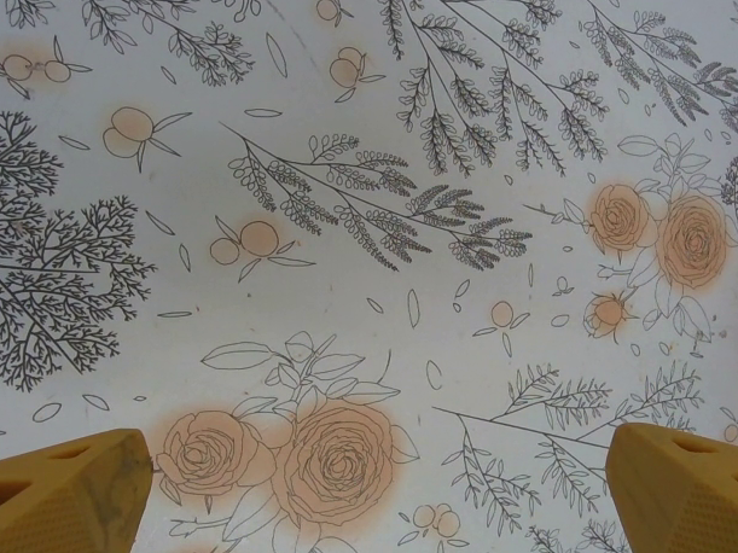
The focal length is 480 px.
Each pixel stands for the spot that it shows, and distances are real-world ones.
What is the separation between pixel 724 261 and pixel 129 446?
0.237 meters

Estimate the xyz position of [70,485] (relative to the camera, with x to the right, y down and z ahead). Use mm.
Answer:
(-45, 32, 72)

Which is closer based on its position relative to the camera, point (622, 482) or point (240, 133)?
point (622, 482)

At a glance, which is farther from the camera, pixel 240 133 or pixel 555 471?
pixel 555 471

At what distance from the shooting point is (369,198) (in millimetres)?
157

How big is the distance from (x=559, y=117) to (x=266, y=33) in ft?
0.363

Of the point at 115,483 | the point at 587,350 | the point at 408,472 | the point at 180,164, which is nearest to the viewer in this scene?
the point at 115,483

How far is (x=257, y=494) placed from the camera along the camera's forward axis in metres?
0.149

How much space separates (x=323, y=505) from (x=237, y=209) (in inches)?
3.91

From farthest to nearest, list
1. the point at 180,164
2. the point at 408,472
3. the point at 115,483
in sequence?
the point at 408,472
the point at 180,164
the point at 115,483

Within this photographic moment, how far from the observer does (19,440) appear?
0.129 meters

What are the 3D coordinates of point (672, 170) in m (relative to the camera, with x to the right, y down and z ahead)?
(0.127, -0.044, 0.197)

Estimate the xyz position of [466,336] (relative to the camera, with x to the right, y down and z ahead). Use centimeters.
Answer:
(3.5, 2.1, 17.0)

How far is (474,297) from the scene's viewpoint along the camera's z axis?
0.170 meters

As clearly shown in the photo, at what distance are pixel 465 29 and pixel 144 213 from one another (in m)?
0.124

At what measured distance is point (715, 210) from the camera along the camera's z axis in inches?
8.09

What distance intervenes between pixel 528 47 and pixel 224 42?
4.28 inches

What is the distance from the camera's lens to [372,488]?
16.0cm

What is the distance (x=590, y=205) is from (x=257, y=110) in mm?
129

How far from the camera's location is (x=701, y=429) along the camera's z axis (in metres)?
0.207

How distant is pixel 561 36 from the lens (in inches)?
7.02

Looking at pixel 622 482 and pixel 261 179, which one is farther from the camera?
pixel 261 179

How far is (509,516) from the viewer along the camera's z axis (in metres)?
0.177
